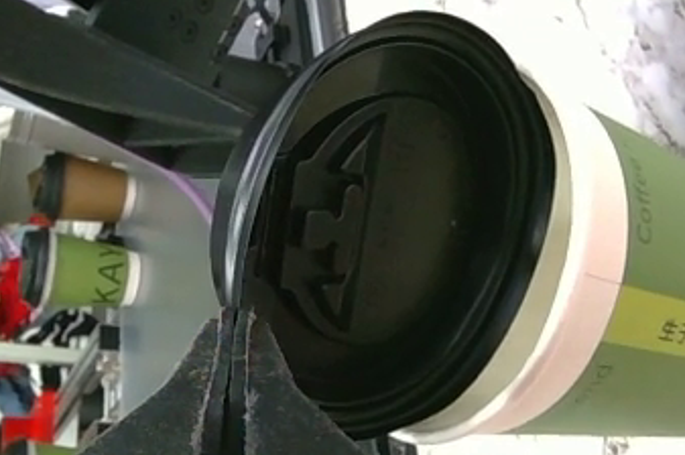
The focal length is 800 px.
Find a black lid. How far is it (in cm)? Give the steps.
Pixel: (385, 200)
Endpoints: (281, 99), (508, 326)
Apparent size = √((508 − 281)² + (326 − 99)²) = 321 px
Real size ≈ 6.0 cm
Distance from the camera = focal length × real size / apparent size = 800 × 6.0 / 321 = 15.0 cm
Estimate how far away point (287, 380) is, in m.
0.109
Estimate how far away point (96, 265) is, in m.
0.869
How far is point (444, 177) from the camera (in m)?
0.152
